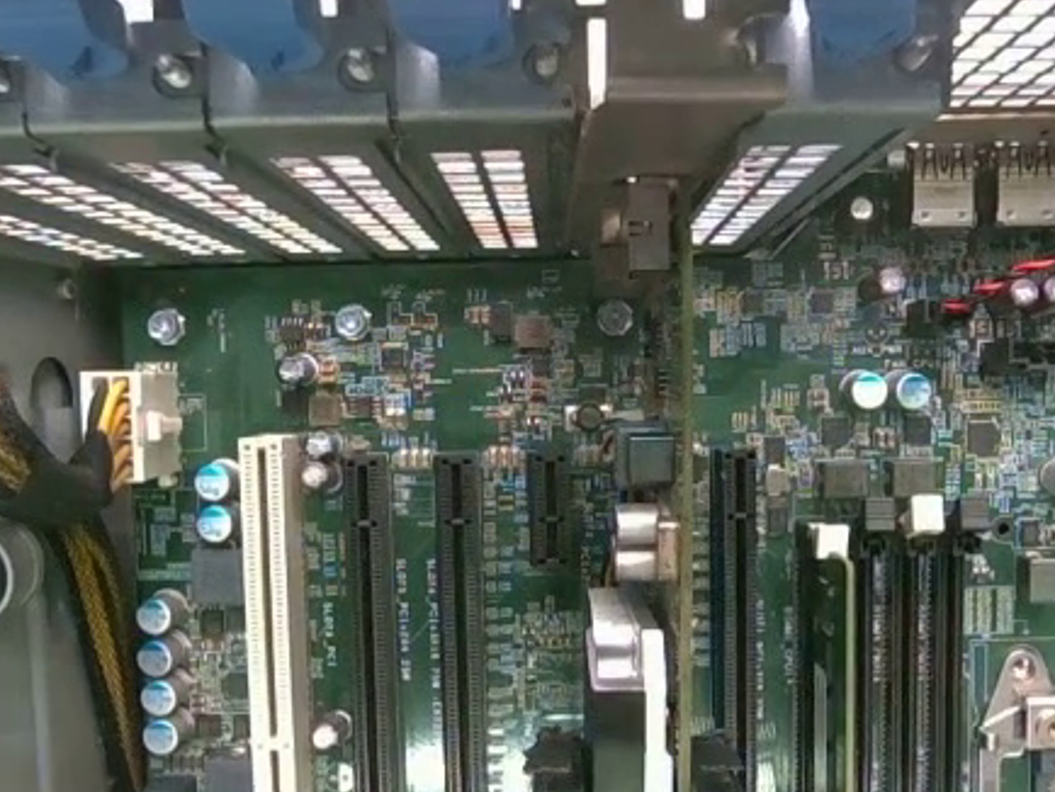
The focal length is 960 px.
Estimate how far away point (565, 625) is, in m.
0.219
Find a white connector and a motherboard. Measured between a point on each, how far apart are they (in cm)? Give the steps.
White connector: pixel (271, 457), depth ≈ 20.2 cm
Motherboard: pixel (1014, 538), depth ≈ 21.8 cm
Offset across the image ≈ 16.6 cm
Depth offset = 21.8 - 20.2 = 1.6 cm
Straight-line distance = sqrt(offset across the image^2 + depth offset^2) = sqrt(16.6^2 + 1.6^2) = 16.7 cm
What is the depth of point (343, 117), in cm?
10.7
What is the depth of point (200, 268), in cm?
21.4
